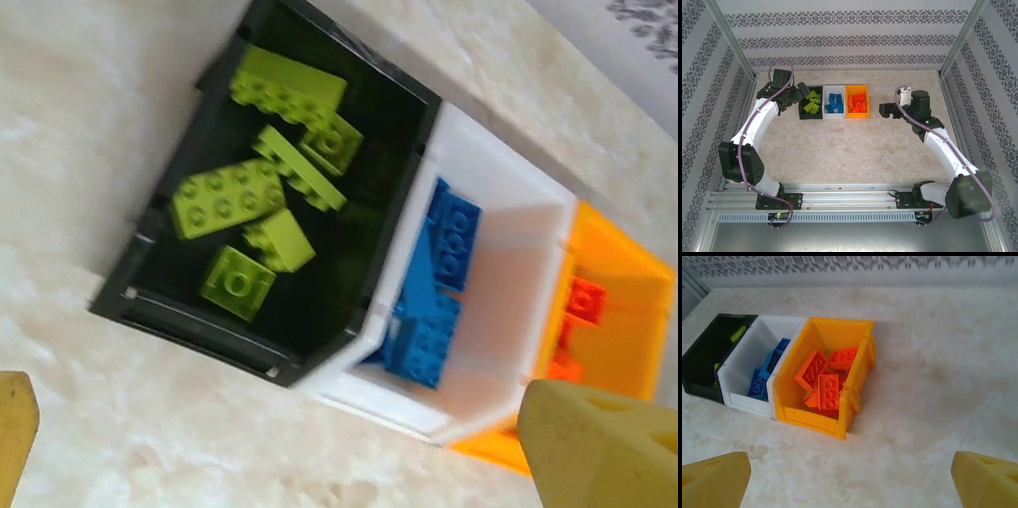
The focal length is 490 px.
Q: the black bin at 197,324 less than 70 mm from the end effector fingertips
A: No.
